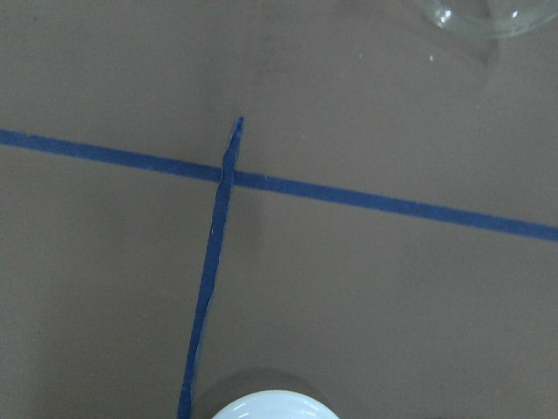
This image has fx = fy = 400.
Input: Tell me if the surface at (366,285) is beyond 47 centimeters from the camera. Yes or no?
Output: no
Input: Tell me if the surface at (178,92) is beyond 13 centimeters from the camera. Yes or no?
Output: yes
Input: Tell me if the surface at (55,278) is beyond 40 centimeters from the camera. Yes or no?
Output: no
